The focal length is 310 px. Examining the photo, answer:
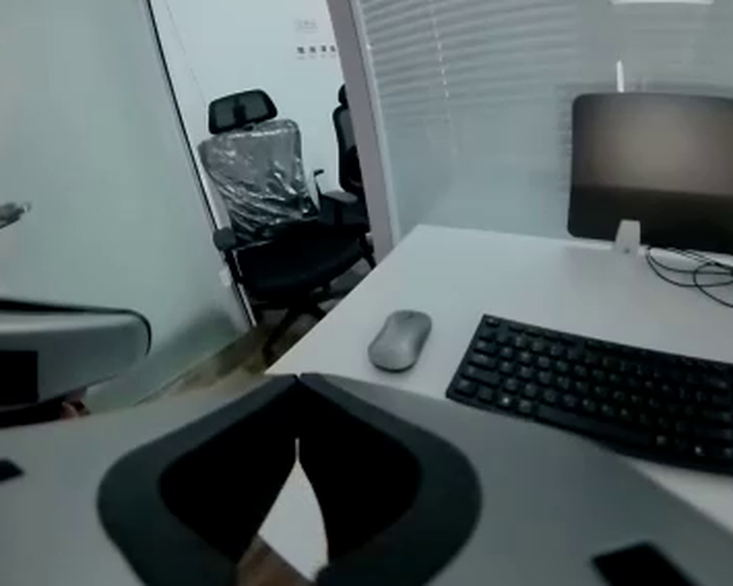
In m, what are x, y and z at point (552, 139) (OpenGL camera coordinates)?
(0.335, 0.246, -0.481)

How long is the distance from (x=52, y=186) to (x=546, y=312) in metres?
1.431

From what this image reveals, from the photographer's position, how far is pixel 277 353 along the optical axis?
1.502m

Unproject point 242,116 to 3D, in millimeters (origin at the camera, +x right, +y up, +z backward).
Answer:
(-587, 858, -1276)

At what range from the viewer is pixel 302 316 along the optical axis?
67.27 inches

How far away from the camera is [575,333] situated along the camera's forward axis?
383 mm

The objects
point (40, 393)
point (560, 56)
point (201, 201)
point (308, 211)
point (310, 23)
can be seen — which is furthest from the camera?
point (310, 23)

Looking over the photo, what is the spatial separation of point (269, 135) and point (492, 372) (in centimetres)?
141.6

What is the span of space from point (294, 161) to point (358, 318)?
1193mm

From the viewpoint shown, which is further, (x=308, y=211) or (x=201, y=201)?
(x=308, y=211)

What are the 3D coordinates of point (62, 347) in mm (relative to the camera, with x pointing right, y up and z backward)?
(-107, -27, -82)

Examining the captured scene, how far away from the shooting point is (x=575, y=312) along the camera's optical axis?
41.0cm

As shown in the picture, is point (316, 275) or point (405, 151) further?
point (316, 275)

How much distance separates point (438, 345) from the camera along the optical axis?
40.7 centimetres

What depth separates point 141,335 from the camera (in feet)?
0.387

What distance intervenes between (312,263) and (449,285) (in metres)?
0.864

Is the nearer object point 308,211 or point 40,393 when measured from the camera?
point 40,393

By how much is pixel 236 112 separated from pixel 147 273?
2.919 ft

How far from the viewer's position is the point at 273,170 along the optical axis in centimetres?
136.5

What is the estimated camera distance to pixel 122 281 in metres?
1.053

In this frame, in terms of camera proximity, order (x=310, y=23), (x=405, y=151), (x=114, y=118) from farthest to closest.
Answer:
(x=310, y=23) → (x=114, y=118) → (x=405, y=151)

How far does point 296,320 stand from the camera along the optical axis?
1682 millimetres

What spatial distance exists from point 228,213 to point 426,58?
3.740 ft
